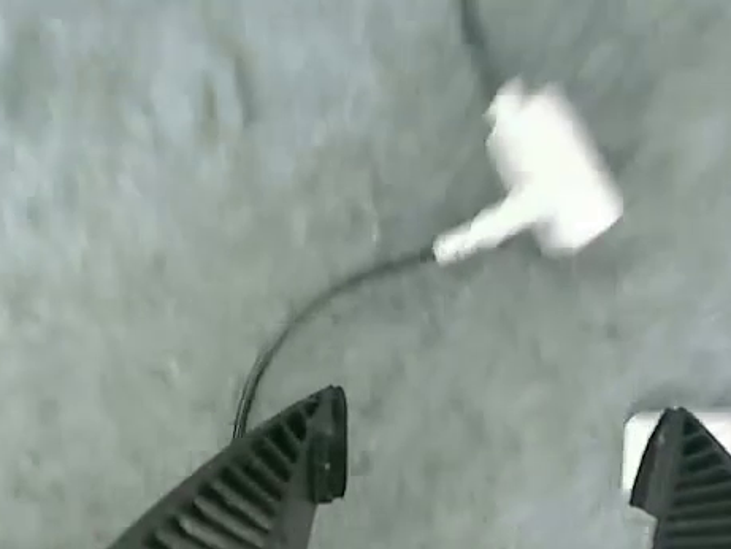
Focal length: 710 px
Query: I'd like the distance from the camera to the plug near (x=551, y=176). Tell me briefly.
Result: Depth: 24.4 centimetres.
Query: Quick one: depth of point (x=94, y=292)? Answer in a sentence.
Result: The depth is 25.5 centimetres.
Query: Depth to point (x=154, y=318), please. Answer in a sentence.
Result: That's 25.8 centimetres.
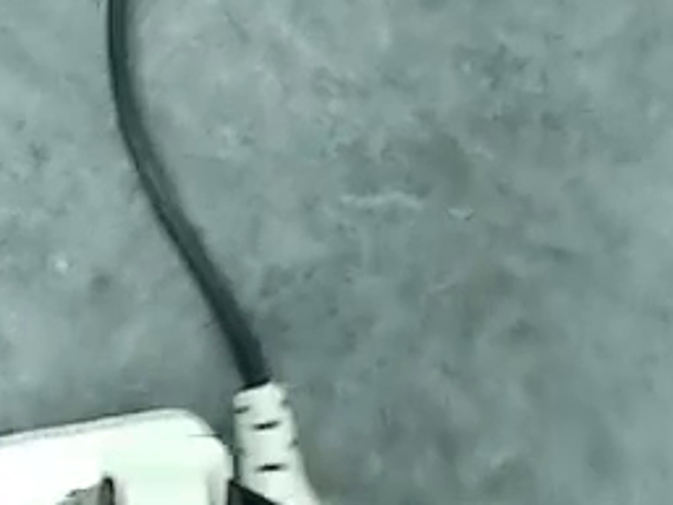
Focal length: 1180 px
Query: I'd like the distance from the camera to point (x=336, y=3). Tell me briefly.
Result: Depth: 21.8 centimetres.
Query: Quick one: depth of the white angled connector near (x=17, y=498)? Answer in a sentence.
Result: The depth is 16.9 centimetres.
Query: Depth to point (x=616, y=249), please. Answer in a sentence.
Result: That's 23.8 centimetres.
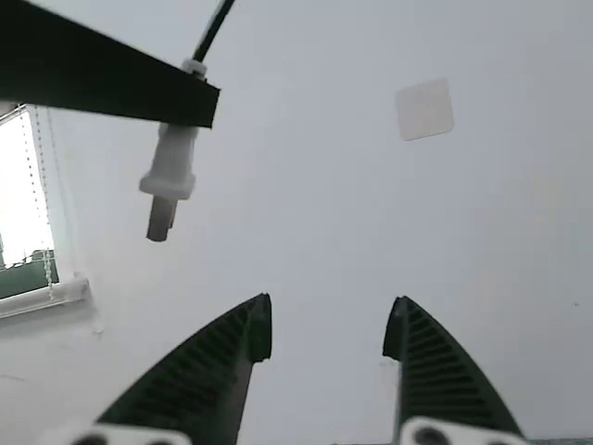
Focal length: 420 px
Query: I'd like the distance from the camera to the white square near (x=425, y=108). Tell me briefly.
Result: Depth: 43.1 centimetres.
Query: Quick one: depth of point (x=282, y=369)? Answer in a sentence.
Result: The depth is 53.5 centimetres.
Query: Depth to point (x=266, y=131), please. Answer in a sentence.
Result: That's 50.9 centimetres.
